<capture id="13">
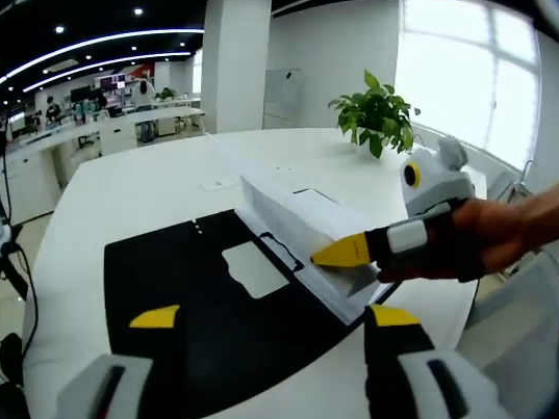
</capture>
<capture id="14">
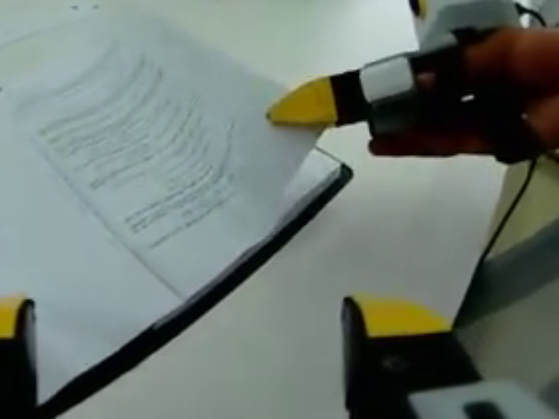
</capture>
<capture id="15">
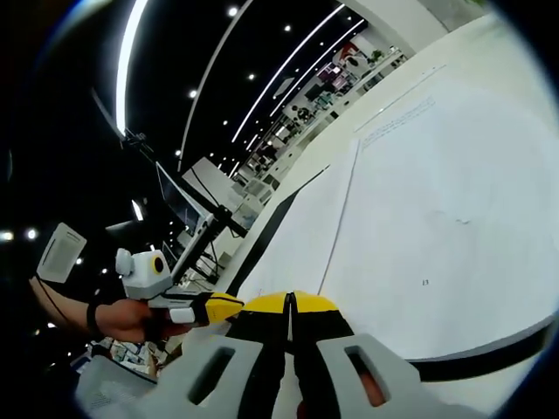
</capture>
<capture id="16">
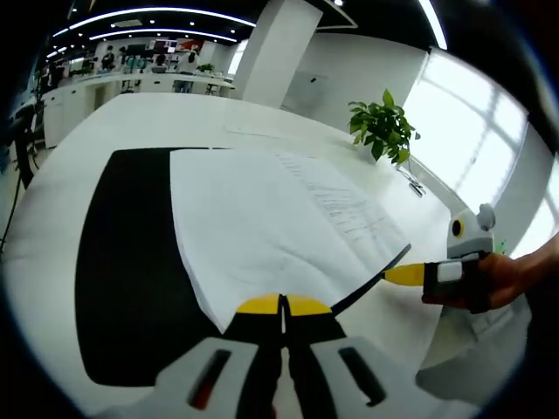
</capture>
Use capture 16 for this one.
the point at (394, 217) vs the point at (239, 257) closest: The point at (239, 257)
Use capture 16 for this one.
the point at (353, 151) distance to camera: 83.4 centimeters
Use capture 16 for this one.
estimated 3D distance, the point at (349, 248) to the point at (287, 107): 374.6 centimeters
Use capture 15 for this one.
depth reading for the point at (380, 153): 18.2 centimeters
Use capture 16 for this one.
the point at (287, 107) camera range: 331.7 centimeters
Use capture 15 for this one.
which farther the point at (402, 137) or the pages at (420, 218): The point at (402, 137)
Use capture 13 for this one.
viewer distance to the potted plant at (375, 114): 78.7 centimeters
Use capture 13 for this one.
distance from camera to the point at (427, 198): 18.1 centimeters
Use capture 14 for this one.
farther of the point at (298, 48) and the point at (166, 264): The point at (298, 48)
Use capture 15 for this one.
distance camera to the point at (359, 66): 289.4 centimeters
